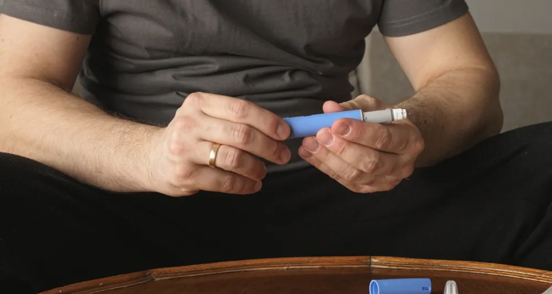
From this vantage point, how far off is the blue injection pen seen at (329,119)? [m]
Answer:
0.842 metres
